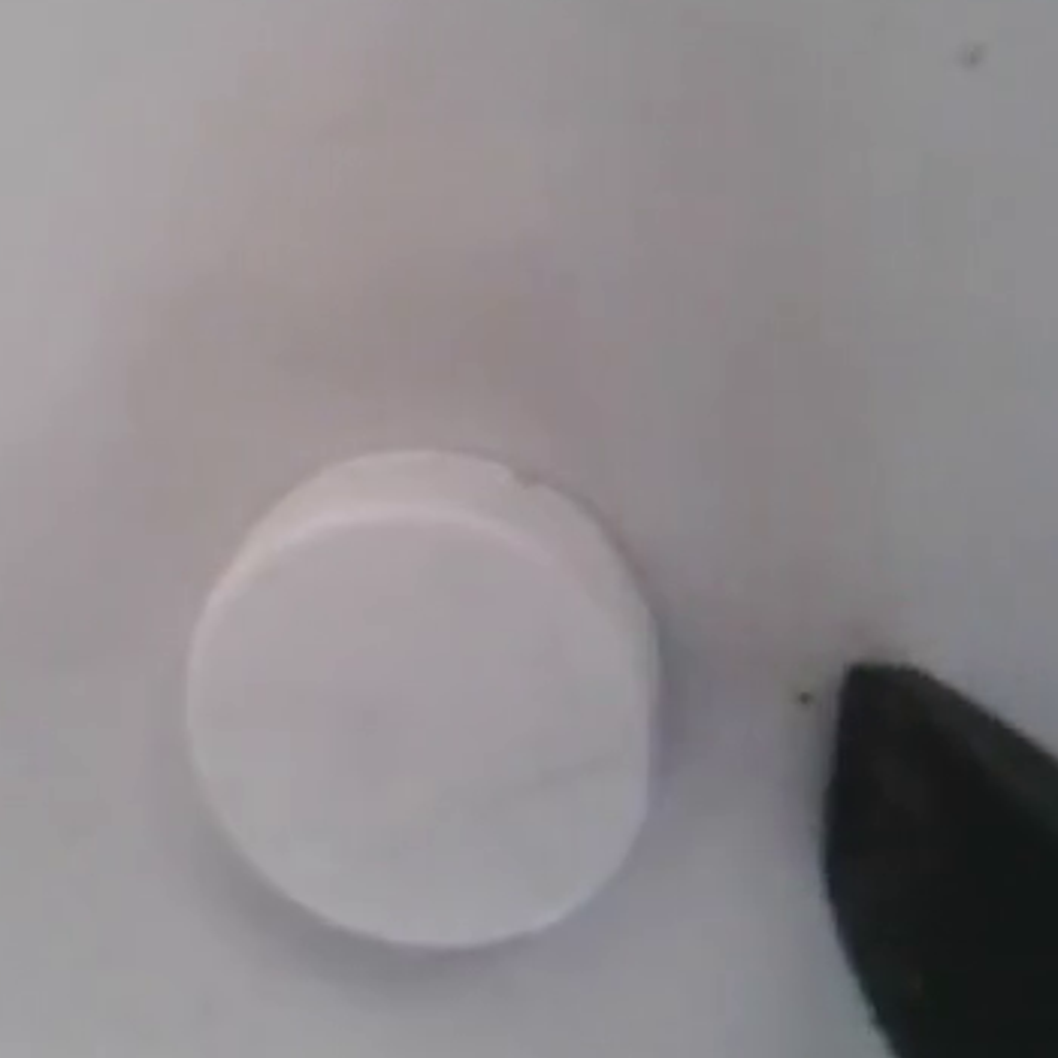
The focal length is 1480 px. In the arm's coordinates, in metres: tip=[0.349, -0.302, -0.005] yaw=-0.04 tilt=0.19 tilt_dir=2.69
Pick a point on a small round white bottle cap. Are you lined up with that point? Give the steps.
Small round white bottle cap: pixel (424, 696)
Where the gripper would land: (361, 738)
Gap right in the picture ≈ 0.006 m
Gap up in the picture ≈ 0.004 m
Picture right, in the arm's axes = (cos(yaw), sin(yaw)) = (cos(-0.04), sin(-0.04)) = (0.999, -0.040)
Picture up, in the arm's axes = (-sin(yaw), cos(yaw)) = (0.040, 0.999)
Move = gap right × picture right + gap up × picture up = 0.006 × (0.999, -0.040) + 0.004 × (0.040, 0.999) = (0.006, 0.004) m
Goal = tip + move = (0.349, -0.302) + (0.006, 0.004) = (0.355, -0.298) m
Distance to move = √(0.006² + 0.004²) = 0.007 m
Lined up (within 0.02 m)? 0.007 < 0.02, so yes
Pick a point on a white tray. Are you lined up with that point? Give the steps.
White tray: pixel (343, 77)
Where the gripper would land: (361, 738)
Gap right in the picture ≈ -0.003 m
Gap up in the picture ≈ 0.053 m
Picture right, in the arm's axes = (cos(yaw), sin(yaw)) = (cos(-0.04), sin(-0.04)) = (0.999, -0.040)
Picture up, in the arm's axes = (-sin(yaw), cos(yaw)) = (0.040, 0.999)
Move = gap right × picture right + gap up × picture up = -0.003 × (0.999, -0.040) + 0.053 × (0.040, 0.999) = (-0.001, 0.053) m
Goal = tip + move = (0.349, -0.302) + (-0.001, 0.053) = (0.348, -0.249) m
Distance to move = √((-0.001)² + 0.053²) = 0.053 m
Lined up (within 0.02 m)? 0.053 ≥ 0.02, so no
